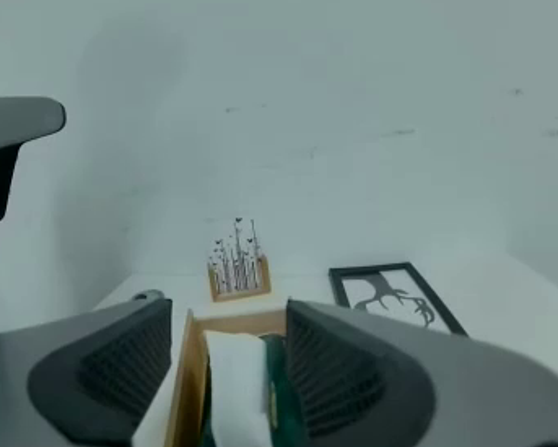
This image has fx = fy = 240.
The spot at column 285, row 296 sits 414 mm from the camera.
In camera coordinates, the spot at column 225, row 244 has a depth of 401 mm.
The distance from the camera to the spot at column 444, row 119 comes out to 367 mm.
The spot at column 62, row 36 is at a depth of 307 mm.
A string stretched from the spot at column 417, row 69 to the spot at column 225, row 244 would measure 430 mm.
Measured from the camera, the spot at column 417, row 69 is 341 mm away.
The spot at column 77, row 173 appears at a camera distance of 408 mm.
